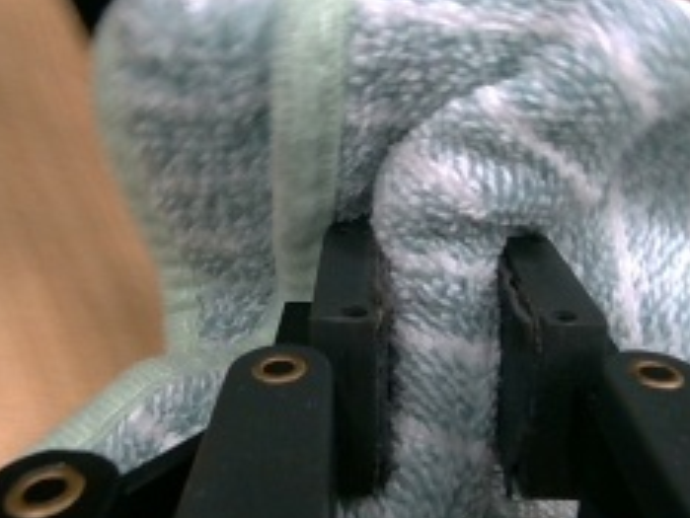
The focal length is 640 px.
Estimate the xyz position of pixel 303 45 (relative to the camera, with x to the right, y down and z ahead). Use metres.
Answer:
(-0.005, -0.028, 0.083)

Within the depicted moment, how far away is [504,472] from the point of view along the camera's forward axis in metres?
0.085

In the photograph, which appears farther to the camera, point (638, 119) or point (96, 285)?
point (96, 285)

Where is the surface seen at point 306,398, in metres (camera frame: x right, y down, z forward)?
(-0.004, 0.014, 0.067)

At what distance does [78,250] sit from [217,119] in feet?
0.225

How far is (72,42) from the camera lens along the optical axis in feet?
0.573

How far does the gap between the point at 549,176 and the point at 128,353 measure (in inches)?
3.46

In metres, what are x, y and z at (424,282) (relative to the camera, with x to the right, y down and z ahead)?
(0.011, 0.003, 0.087)

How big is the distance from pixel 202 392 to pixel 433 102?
0.053 metres

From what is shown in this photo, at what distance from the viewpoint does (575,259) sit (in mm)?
95

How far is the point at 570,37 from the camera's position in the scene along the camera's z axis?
8.4 cm

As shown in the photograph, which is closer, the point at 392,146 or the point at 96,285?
the point at 392,146

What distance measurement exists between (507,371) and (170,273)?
0.050m

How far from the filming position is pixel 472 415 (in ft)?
0.276

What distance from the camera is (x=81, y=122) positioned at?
0.526 feet

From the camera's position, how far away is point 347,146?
0.088 meters

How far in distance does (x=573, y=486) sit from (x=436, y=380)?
0.83 inches

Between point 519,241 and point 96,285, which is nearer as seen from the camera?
point 519,241

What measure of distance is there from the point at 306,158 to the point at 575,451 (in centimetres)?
5.1

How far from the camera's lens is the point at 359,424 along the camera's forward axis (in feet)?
0.253

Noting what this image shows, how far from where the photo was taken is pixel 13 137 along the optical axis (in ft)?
0.504
